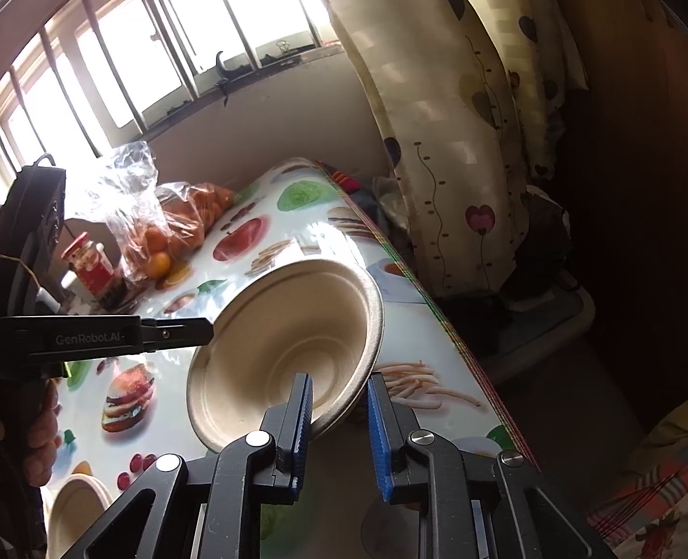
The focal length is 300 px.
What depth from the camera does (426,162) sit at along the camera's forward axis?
0.36 m

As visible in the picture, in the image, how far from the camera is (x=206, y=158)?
1.789ft

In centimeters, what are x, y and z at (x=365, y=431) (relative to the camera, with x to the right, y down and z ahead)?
(1.2, 8.4, 14.9)

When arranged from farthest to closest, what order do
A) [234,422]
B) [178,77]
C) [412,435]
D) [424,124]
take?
[178,77] → [424,124] → [234,422] → [412,435]

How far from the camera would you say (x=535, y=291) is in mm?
506

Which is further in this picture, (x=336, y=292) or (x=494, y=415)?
(x=336, y=292)

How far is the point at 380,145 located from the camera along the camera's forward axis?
61.4 centimetres

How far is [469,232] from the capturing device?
37.8 centimetres

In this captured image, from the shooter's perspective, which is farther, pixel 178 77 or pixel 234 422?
pixel 178 77

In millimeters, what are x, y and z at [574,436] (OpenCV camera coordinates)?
(493, 313, 417)

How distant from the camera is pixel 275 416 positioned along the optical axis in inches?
3.48

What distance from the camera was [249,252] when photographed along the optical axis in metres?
0.35

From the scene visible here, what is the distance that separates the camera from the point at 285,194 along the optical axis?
0.42 meters

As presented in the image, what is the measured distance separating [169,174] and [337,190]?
16.11 inches

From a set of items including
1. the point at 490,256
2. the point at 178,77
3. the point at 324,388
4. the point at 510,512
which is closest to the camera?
the point at 510,512

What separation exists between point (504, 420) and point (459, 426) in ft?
0.10

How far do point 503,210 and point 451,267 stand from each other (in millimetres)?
112

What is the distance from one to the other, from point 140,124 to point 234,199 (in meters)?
0.32

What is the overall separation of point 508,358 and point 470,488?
510 mm

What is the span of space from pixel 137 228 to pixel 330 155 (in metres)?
0.41

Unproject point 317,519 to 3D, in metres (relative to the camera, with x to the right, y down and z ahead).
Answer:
(-0.013, 0.126, 0.118)

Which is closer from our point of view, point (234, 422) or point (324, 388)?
point (234, 422)

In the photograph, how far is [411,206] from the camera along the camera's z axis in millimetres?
402
